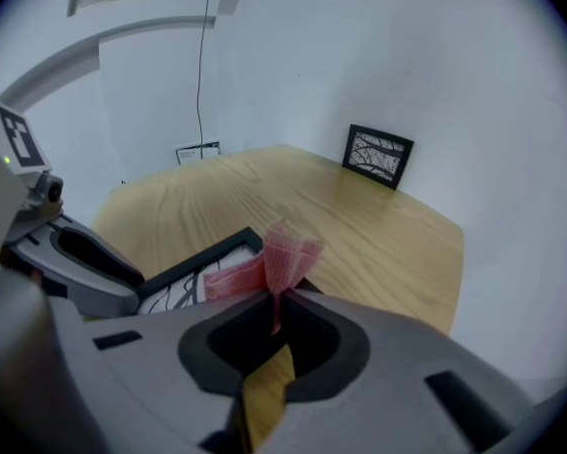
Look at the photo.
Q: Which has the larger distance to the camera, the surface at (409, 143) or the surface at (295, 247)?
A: The surface at (409, 143).
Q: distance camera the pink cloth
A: Around 0.104 m.
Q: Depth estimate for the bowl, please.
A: I can't spot any bowl.
